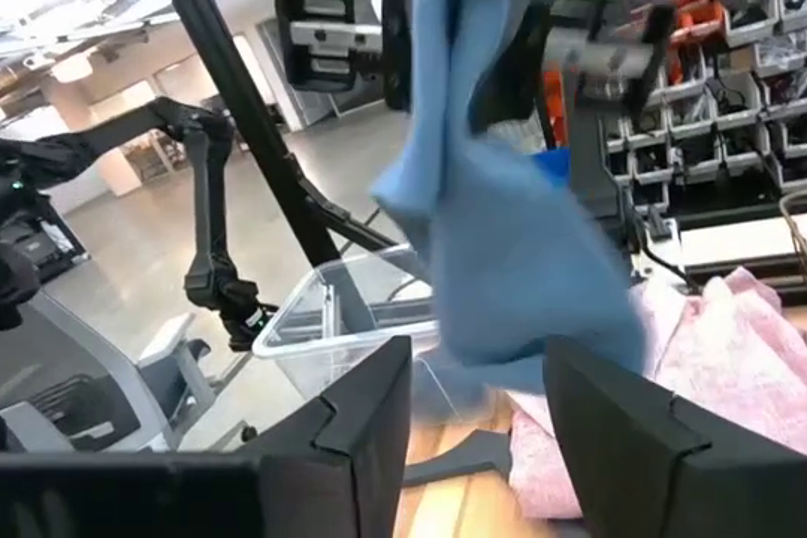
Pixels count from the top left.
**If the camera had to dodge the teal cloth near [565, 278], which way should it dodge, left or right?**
left

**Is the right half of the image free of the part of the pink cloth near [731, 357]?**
no

